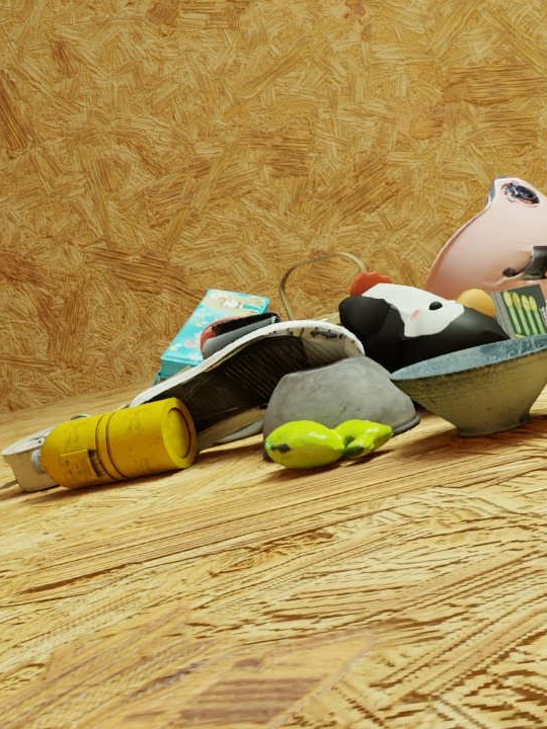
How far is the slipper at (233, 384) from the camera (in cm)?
92.9
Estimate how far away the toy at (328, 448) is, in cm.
73.0
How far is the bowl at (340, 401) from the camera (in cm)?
83.3
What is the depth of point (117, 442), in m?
0.885
